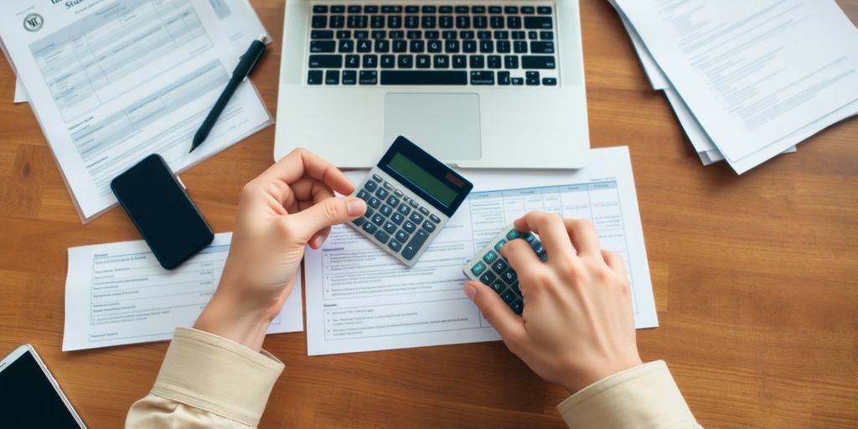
- Give me the width of the black pen at column 230, row 90, please. Report lengths in mm. A rough figure will do. Tell me briefly.
- Around 10 millimetres across.
- Give me the width of the black calculator at column 408, row 201, please. Report lengths in mm. A rough figure will do. Tell me briefly.
- Around 93 millimetres across.
- Give me the width of the black smartphone at column 162, row 211, please. Report lengths in mm. A rough figure will do. Tell me briefly.
- Around 61 millimetres across.
- Measure the printed form at column 436, row 281 for me, longest side. Report lengths in mm. A rough figure will do. Tell me briefly.
- I make the printed form at column 436, row 281 about 346 millimetres.
- I'm curious how long the keyboard key at column 423, row 77 is. Report lengths in mm. A rough figure will do. Tell me briefly.
- About 89 millimetres.
- How far does the black pen at column 230, row 90 extend at its longest (mm)? A rough figure will do. Tell me briefly.
- It measures roughly 144 millimetres.
